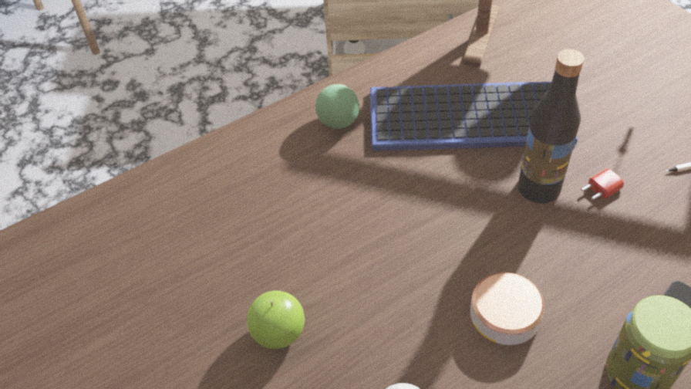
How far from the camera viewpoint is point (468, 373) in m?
0.832

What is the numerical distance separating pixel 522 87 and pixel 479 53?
10.8cm

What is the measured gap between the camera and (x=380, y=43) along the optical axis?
6.957 feet

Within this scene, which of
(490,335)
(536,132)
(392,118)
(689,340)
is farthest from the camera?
(392,118)

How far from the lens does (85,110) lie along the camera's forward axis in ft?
7.376

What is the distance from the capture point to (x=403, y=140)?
41.74 inches

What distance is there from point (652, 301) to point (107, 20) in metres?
2.270

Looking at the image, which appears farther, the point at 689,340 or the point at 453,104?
the point at 453,104

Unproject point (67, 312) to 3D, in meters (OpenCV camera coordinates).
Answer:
(-0.354, 0.150, 0.912)

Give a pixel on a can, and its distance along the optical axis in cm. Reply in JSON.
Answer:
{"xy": [507, 309], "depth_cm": 84.4}

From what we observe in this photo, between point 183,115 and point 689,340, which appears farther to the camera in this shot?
point 183,115

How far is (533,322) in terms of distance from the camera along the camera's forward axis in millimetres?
831

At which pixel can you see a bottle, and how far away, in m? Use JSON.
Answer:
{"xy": [552, 133], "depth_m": 0.886}

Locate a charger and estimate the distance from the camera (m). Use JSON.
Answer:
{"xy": [605, 184], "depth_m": 0.982}

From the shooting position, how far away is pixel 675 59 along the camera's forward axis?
3.829ft

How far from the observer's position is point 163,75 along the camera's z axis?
7.682 ft

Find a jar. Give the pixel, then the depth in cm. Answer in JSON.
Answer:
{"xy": [652, 345], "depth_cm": 71.9}

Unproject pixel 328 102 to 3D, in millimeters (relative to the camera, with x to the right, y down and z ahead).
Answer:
(-26, -136, 1055)

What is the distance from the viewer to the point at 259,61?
7.754ft

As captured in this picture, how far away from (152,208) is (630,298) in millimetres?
650

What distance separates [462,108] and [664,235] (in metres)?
0.341
